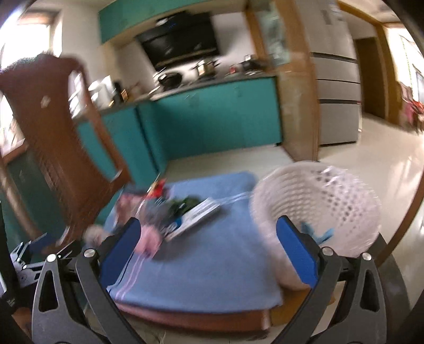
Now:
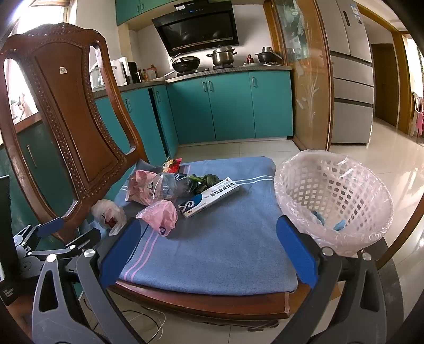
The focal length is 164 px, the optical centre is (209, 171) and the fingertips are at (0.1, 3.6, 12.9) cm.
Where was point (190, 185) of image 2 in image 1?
[172, 208]
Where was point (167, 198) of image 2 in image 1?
[151, 222]
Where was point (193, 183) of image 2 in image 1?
[174, 206]
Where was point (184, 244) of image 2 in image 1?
[167, 266]
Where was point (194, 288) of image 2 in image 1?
[177, 306]
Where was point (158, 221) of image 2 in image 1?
[144, 244]
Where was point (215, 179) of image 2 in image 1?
[195, 201]
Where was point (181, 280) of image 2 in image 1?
[165, 300]
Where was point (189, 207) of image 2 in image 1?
[172, 230]
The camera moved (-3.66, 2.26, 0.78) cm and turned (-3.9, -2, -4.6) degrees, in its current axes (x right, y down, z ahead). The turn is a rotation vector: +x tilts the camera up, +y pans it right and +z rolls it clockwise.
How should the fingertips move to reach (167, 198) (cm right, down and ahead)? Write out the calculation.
Match in image 1: (151, 222)
Lens distortion: too large to triangulate
Depth by eye ≈ 32.1 cm
Right of the camera ≈ -8.6 cm
Down from the camera ≈ 5.4 cm
Offset = (right, down, depth) - fingertips = (-8.6, 5.4, 32.1) - (0.1, 3.6, 12.9) = (-8.7, 1.8, 19.2) cm
Between the fingers? no
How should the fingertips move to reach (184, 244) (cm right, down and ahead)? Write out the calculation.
Match in image 1: (167, 266)
Lens distortion: too large to triangulate
Depth by eye ≈ 26.1 cm
Right of the camera ≈ -4.5 cm
Down from the camera ≈ 12.7 cm
Offset = (right, down, depth) - fingertips = (-4.5, 12.7, 26.1) - (0.1, 3.6, 12.9) = (-4.6, 9.1, 13.2) cm
Between the fingers? no
